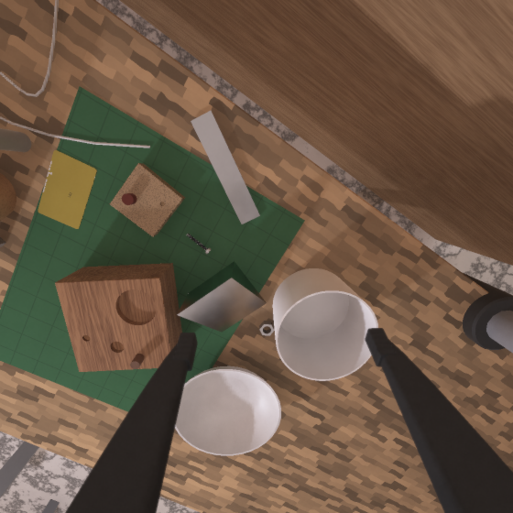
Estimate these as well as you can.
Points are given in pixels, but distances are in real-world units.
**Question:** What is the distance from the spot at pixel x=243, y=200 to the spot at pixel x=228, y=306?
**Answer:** 14.3 cm

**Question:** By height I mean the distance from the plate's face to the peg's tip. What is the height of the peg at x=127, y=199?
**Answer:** 1.1 cm

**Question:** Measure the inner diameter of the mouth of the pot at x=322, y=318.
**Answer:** 11.9 cm

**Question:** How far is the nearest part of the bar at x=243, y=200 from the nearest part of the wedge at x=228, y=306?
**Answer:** 5.4 cm

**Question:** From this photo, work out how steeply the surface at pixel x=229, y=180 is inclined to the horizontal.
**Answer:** 0 degrees

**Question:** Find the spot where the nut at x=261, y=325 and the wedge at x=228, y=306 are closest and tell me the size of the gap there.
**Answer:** 2.2 cm

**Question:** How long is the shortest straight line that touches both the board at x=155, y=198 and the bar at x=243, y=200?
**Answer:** 5.1 cm

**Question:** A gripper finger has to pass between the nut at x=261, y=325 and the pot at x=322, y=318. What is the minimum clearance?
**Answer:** 0.8 cm

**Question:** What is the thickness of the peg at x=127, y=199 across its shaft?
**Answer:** 1.4 cm

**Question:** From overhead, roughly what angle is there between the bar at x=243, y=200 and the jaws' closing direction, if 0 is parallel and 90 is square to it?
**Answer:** 66 degrees

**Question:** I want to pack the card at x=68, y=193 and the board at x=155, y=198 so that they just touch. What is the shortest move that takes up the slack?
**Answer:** 3.3 cm

